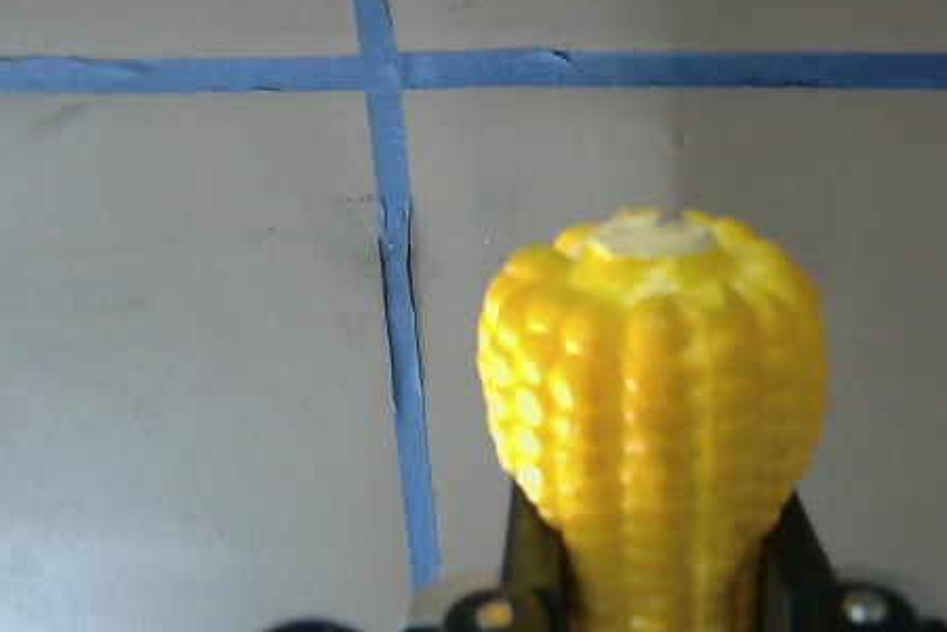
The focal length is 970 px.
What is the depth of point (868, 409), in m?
0.29
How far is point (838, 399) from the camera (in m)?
0.29
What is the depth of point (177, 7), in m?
0.27
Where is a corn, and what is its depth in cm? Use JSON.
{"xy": [653, 365], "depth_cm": 12.3}
